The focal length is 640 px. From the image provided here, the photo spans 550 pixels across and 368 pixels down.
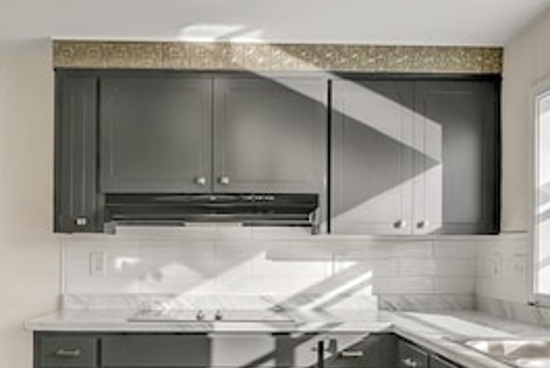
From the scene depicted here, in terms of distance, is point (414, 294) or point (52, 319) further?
point (414, 294)

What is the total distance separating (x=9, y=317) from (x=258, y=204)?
1495mm

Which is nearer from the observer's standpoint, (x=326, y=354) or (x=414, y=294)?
(x=326, y=354)

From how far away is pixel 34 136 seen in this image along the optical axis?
11.6 ft

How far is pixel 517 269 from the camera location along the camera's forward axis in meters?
3.15

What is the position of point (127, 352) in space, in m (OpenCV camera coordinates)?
(-0.68, 0.78, 2.86)

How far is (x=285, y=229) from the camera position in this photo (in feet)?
11.7

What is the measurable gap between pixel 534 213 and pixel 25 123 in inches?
104

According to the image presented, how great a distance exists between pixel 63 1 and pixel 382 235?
192 cm

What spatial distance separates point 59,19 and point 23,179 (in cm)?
92

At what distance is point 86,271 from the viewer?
347 centimetres

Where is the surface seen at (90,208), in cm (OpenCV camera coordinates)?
(-95, 14, 326)

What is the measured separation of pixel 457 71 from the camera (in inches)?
137

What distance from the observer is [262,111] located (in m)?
3.37

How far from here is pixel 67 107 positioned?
3317 mm

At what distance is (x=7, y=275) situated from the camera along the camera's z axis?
135 inches

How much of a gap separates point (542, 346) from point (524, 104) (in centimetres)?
133

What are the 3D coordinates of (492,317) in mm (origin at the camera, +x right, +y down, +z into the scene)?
(1114, 690, 3249)

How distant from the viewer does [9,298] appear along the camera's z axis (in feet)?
11.1

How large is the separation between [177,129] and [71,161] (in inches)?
22.1
